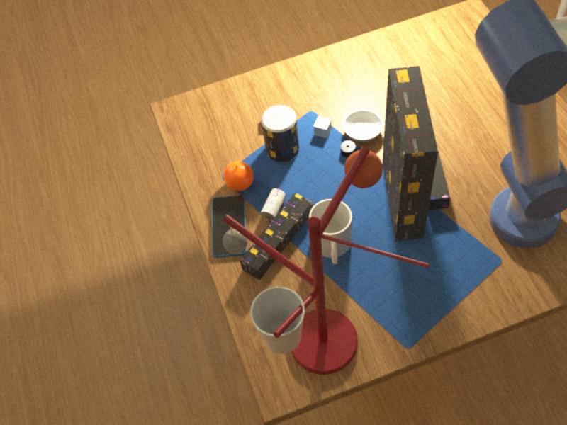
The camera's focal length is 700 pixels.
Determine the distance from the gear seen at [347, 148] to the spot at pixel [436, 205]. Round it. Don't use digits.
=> Twenty-three centimetres
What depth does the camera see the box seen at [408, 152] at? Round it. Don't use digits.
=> One hundred seventeen centimetres
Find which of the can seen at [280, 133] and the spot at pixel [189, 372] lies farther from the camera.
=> The spot at pixel [189, 372]
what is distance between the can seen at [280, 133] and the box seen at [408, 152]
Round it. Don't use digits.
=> Thirty-six centimetres
